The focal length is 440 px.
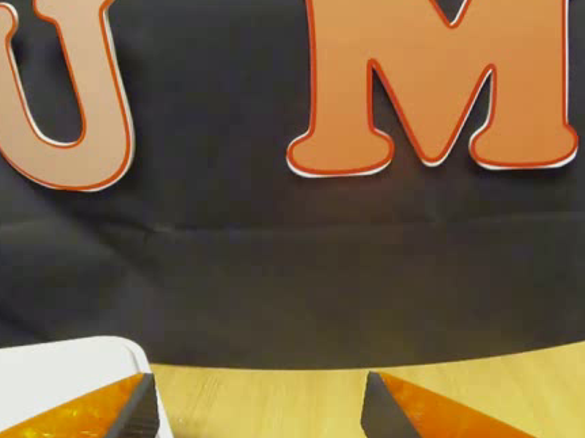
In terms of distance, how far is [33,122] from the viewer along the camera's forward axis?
1.600 ft

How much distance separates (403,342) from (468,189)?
303 mm

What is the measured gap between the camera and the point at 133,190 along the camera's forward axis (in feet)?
1.716

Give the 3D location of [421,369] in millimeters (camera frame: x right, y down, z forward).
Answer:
(227, 296, 692)

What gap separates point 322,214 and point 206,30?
0.284 meters

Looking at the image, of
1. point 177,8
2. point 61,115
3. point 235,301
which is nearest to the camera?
point 177,8

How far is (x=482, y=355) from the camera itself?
67.6 cm

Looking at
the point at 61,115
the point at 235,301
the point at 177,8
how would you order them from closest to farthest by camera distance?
the point at 177,8, the point at 61,115, the point at 235,301

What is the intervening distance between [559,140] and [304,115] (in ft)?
1.078

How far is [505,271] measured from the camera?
1.902 feet

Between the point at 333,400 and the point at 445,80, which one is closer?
the point at 445,80

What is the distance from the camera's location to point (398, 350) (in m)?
0.662

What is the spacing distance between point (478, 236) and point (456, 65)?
0.254 metres

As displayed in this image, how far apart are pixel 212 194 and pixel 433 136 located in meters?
0.276

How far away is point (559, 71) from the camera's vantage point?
424mm

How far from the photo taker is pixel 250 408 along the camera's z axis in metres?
0.627

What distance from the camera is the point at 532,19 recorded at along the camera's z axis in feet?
1.305

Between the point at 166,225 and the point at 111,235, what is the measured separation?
0.280 feet

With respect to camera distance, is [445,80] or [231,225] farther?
[231,225]

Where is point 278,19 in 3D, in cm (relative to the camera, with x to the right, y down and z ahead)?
(-1.1, -24.6, 42.8)

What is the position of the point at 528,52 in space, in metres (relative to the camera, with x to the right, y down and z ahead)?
(0.279, -0.212, 0.415)

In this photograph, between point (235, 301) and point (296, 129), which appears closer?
point (296, 129)

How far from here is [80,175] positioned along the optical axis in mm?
515
